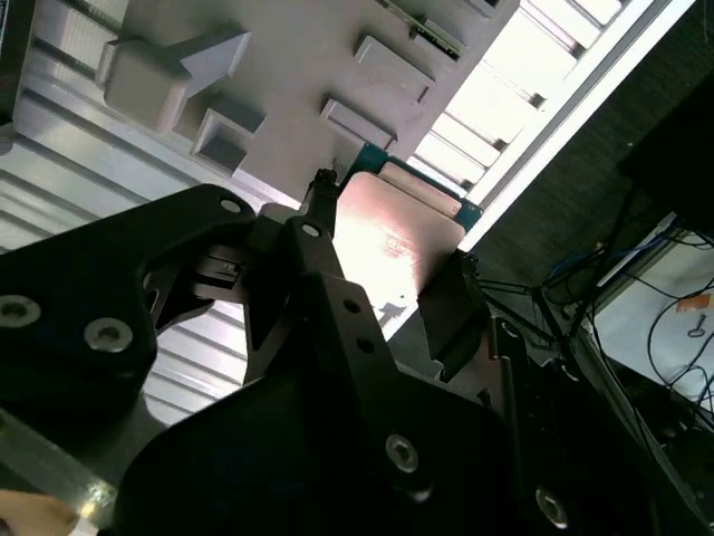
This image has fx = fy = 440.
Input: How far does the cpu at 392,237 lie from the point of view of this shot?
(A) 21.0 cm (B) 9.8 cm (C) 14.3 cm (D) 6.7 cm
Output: (C)
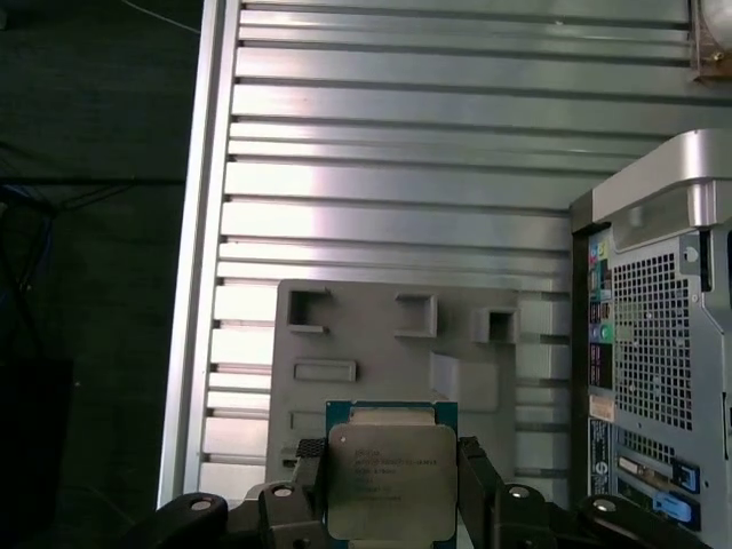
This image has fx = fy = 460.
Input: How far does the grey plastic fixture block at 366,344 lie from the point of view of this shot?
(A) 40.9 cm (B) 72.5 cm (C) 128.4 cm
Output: (A)
